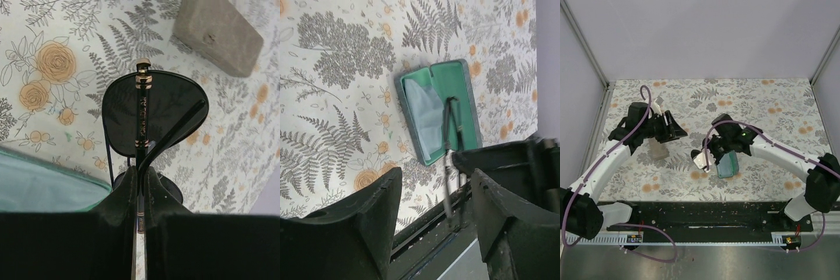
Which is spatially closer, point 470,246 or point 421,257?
point 421,257

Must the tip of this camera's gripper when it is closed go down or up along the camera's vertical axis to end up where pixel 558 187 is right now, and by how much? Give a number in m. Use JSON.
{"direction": "down", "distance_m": 0.022}

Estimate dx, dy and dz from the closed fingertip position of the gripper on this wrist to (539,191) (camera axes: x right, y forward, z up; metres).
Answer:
(0.101, 0.054, -0.028)

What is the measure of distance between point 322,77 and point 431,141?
203 millimetres

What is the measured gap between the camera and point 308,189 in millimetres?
291

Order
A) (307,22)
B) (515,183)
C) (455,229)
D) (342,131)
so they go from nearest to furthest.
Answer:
(515,183) < (307,22) < (342,131) < (455,229)

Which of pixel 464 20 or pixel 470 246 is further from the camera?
pixel 470 246

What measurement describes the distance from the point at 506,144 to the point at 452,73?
166 millimetres

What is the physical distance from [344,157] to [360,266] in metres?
0.256

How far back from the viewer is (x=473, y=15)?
0.462m

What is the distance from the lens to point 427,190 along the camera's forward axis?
43.1cm

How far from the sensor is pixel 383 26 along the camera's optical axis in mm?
331

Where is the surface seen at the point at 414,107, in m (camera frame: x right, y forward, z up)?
(-0.008, 0.366, 0.052)

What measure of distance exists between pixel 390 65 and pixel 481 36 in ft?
0.828

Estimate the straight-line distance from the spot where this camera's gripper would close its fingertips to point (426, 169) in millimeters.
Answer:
275

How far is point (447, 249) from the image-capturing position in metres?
0.487

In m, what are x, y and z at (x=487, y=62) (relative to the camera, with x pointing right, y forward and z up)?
(0.157, 0.514, 0.180)

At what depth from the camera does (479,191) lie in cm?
11.7

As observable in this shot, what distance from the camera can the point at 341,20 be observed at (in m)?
0.292

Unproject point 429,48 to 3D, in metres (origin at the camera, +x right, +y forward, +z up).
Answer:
(0.017, 0.394, 0.159)

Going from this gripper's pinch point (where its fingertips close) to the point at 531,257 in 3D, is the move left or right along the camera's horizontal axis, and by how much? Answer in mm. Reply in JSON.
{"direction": "right", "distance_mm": 18}

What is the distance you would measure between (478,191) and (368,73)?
0.260 meters

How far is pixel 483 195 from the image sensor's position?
106 mm

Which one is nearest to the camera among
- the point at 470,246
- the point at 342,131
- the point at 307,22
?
the point at 307,22

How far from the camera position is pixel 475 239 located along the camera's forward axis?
0.559 metres

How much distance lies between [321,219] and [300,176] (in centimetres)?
24.9

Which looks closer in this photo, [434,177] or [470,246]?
[434,177]
